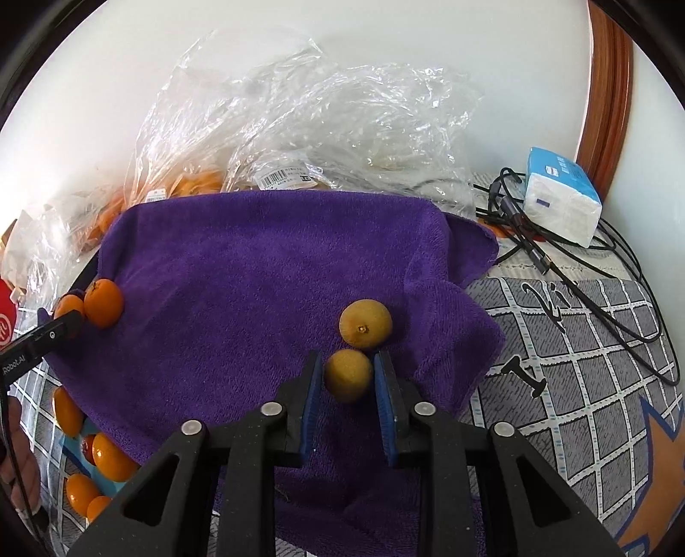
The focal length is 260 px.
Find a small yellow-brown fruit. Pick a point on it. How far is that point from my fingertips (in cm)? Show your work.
Where the fingertips would meet: pixel (349, 365), depth ≈ 12.9 cm
Small yellow-brown fruit: pixel (347, 375), depth ≈ 11.1 cm
Forward = object depth − fingertip depth = 11.1 − 12.9 = -1.8 cm
Right of the fingertips ≈ -0.1 cm
Down from the fingertips ≈ -0.1 cm
Total distance = √(forward² + right² + down²) = √((-1.8)² + (-0.1)² + (-0.1)²) = 1.8 cm
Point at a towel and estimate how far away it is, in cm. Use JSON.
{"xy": [257, 279], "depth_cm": 18.3}
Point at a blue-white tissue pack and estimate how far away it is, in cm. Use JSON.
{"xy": [560, 195], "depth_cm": 18.3}
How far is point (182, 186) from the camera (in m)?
0.246
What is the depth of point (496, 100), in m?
0.241
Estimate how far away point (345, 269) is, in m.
0.182
